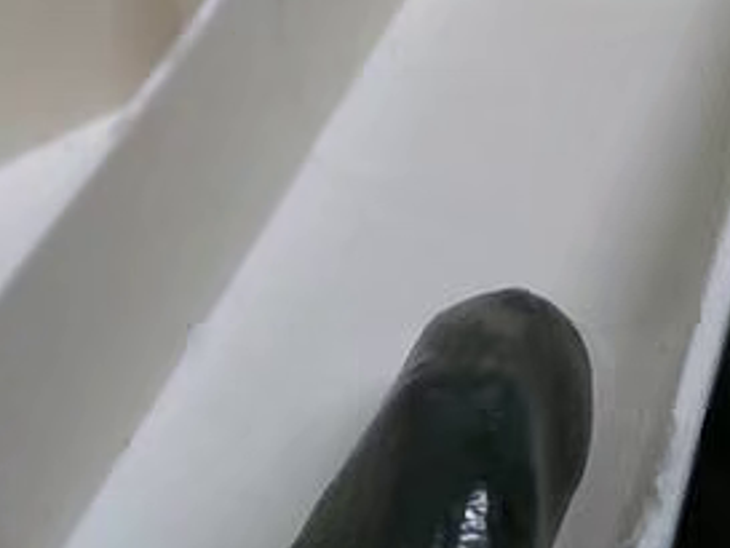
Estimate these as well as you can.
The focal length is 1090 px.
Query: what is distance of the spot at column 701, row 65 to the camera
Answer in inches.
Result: 6.0 in
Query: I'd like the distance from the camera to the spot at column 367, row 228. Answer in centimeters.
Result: 14.0 cm
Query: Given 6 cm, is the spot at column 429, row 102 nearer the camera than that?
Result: no
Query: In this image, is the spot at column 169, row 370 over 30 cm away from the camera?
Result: no
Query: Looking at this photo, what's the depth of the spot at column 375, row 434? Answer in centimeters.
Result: 7.4 cm
